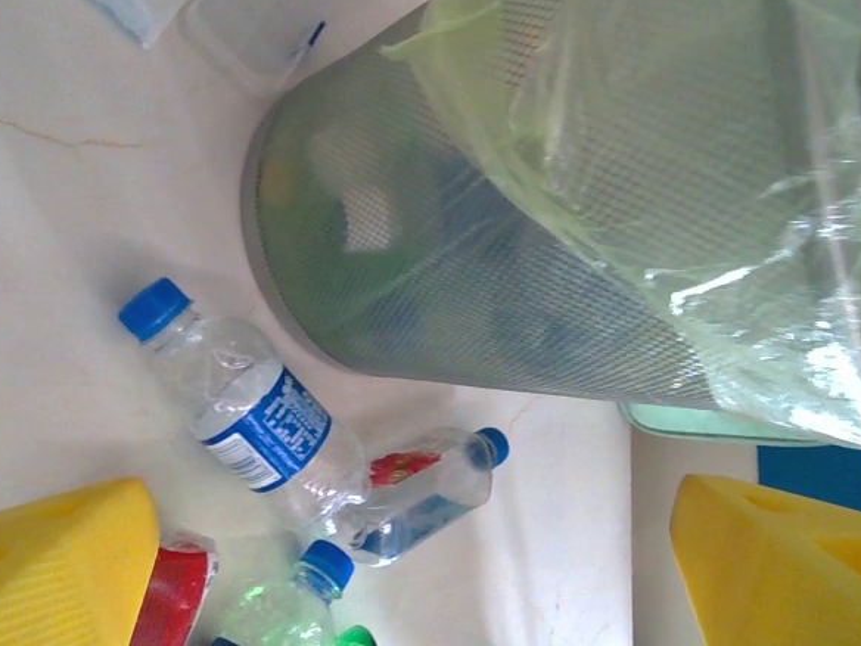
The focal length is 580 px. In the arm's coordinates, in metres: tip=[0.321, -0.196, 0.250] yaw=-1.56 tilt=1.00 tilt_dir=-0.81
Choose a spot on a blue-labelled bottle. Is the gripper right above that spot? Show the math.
Blue-labelled bottle: pixel (252, 413)
Spot straight below the gripper: (7, 436)
Gap right in the image ~ 0.086 m
Gap up in the image ~ 0.007 m
Image right, in the arm's axes = (cos(yaw), sin(yaw)) = (cos(-1.56), sin(-1.56)) = (0.011, -1.000)
Image up, in the arm's axes = (-sin(yaw), cos(yaw)) = (1.000, 0.011)
Move = gap right * image right + gap up * image up = 0.086 * (0.011, -1.000) + 0.007 * (1.000, 0.011) = (0.008, -0.086) m
New position = tip + move = (0.321, -0.196) + (0.008, -0.086) = (0.329, -0.282) m
Length of the move = sqrt(0.008**2 + (-0.086)**2) = 0.086 m
Lined up (within 0.02 m)? 0.086 >= 0.02, so no
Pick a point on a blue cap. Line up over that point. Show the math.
Blue cap: pixel (158, 303)
Spot straight below the gripper: (7, 436)
Gap right in the image ~ 0.047 m
Gap up in the image ~ 0.058 m
Image right, in the arm's axes = (cos(yaw), sin(yaw)) = (cos(-1.56), sin(-1.56)) = (0.011, -1.000)
Image up, in the arm's axes = (-sin(yaw), cos(yaw)) = (1.000, 0.011)
Move = gap right * image right + gap up * image up = 0.047 * (0.011, -1.000) + 0.058 * (1.000, 0.011) = (0.059, -0.046) m
New position = tip + move = (0.321, -0.196) + (0.059, -0.046) = (0.380, -0.242) m
Length of the move = sqrt(0.059**2 + (-0.046)**2) = 0.075 m
Already lined up (within 0.02 m)? 0.075 >= 0.02, so no
